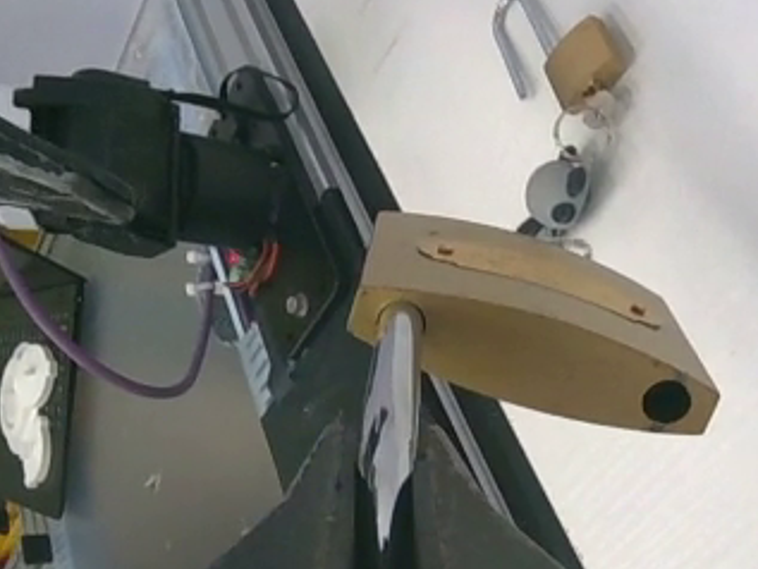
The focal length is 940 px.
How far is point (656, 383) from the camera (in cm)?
16.3
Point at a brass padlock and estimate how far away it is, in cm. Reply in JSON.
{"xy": [536, 326], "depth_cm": 15.9}
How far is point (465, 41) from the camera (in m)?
0.44
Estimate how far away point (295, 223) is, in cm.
53.2
